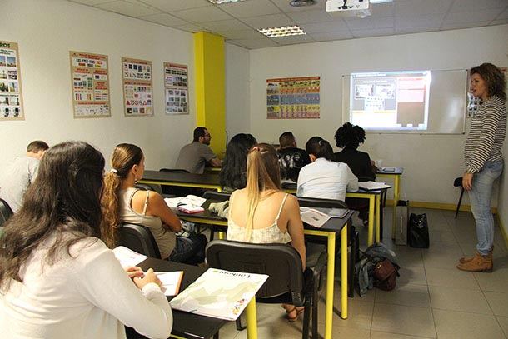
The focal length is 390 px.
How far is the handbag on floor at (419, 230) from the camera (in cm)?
399.4
